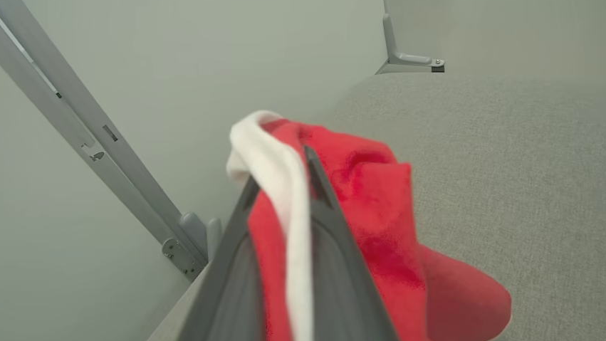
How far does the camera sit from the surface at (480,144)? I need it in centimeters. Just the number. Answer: 51.3
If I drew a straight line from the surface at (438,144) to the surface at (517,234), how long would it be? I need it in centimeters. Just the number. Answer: 17.1
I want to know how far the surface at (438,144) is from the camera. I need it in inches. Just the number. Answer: 20.9
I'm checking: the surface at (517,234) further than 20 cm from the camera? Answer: Yes.
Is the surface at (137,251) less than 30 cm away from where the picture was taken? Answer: No.
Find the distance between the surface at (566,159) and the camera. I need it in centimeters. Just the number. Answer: 45.7
